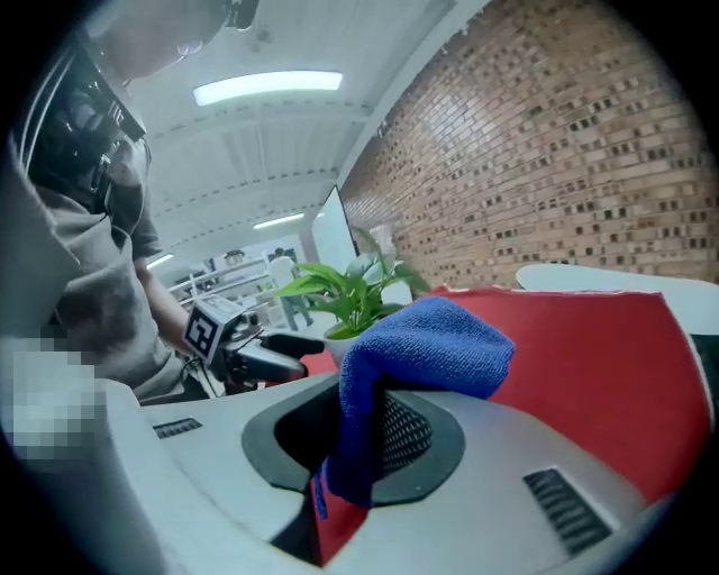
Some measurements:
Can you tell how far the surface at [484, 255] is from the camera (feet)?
About 4.1 ft.
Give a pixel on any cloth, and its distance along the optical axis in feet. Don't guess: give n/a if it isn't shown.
[418, 357], 0.3 ft
